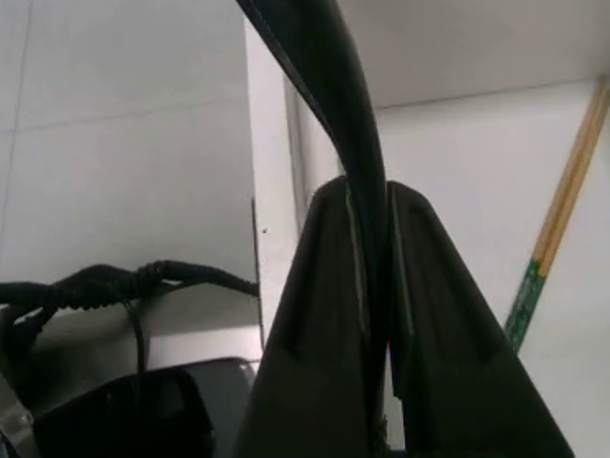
The distance between the camera and the spot at pixel <115, 46> comes out to 39 in.
Looking through the camera, the spot at pixel <191, 133> is about 36 in away.
The range from the camera to the spot at pixel <232, 370> is 23 in.
The spot at pixel <179, 112> and the spot at pixel <392, 119> differ in depth, and the closer of them is the spot at pixel <392, 119>.
Seen from the camera, the spot at pixel <28, 263> lies at a depth of 35 in.
The vector from the spot at pixel <28, 263> to the spot at pixel <115, 46> has a length of 16 in.
The spot at pixel <105, 178> has a depth from the camera of 36 in.
